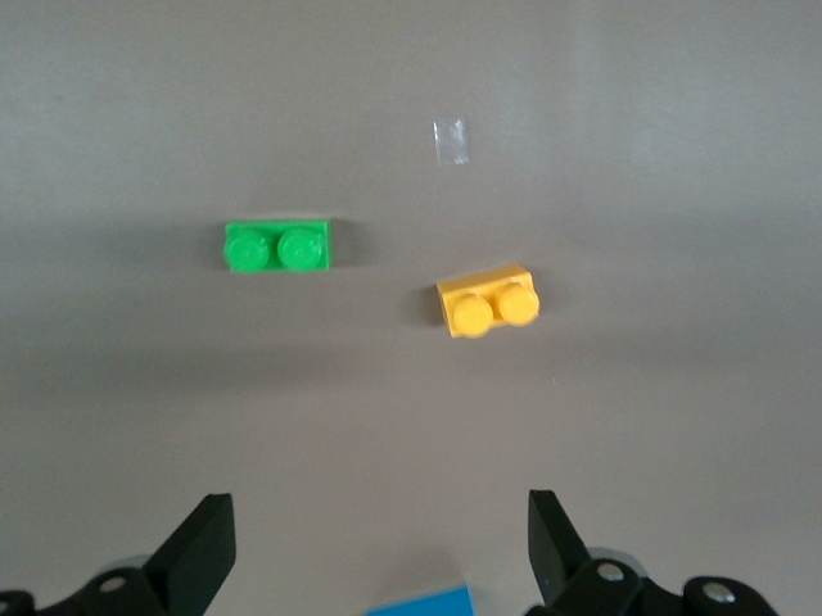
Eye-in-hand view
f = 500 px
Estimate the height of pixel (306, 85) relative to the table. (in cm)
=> It's 0.0 centimeters up.
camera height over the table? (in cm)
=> It's 35.7 centimeters up.
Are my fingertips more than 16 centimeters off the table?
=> yes
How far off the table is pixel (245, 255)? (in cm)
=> Its height is 5.1 centimeters.
